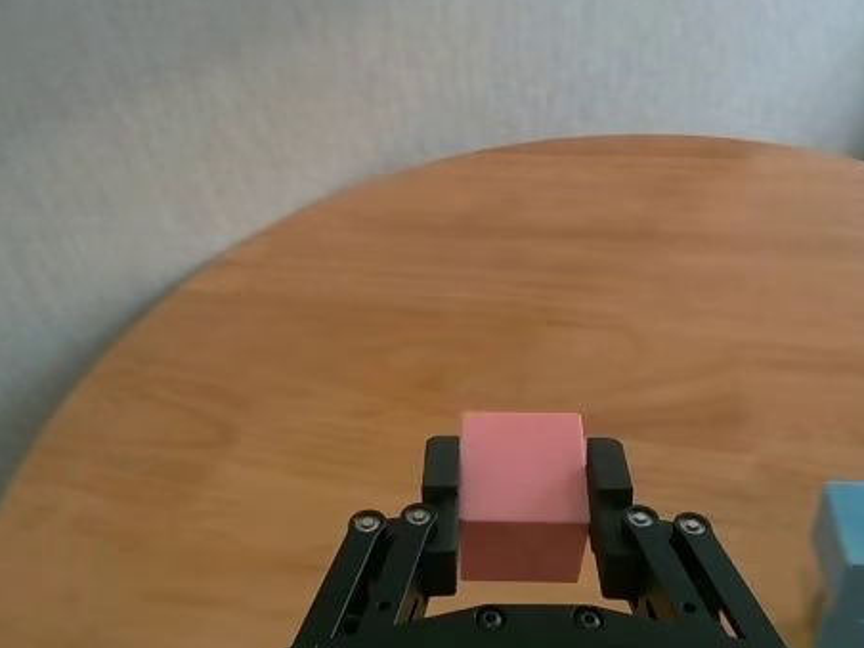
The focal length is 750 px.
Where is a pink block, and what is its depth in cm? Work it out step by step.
Position in the image: (520, 457)
Opposite edges: (524, 413), (524, 580)
Apparent span = 580 - 413 = 167 px
Real span ≈ 4.1 cm
Distance from the camera = focal length * real span / apparent span = 750 * 4.1 / 167 = 18.4 cm
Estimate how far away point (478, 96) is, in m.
0.645
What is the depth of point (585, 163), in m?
0.557
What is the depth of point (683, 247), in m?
0.459
